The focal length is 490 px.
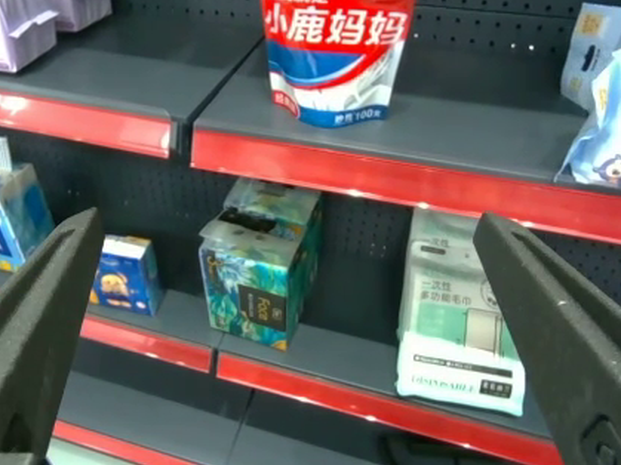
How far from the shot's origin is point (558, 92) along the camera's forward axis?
1.934 feet

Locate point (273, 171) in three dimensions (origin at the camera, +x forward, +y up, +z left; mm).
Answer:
(480, 60, 37)

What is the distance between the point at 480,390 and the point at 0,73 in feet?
2.41

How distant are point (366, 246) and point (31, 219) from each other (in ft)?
1.85

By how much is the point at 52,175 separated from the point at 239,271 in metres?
0.48

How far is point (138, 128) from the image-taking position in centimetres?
48.7

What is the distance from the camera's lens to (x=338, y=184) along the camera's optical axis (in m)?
0.48

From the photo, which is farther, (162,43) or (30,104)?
(162,43)

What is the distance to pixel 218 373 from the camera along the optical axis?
0.72 meters

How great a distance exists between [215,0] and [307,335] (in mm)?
512

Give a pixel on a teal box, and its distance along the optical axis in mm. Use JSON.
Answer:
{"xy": [260, 262], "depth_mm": 630}

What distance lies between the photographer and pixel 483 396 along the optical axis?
0.70 m

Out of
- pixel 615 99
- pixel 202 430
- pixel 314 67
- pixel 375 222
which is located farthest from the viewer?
pixel 202 430

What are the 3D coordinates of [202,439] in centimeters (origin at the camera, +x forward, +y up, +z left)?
(94.2, -41.4, 21.6)

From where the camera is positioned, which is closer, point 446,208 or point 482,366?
point 446,208

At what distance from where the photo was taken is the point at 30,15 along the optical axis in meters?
0.53

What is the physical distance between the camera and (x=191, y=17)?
27.27 inches

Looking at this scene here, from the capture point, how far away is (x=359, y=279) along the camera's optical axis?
85.4cm
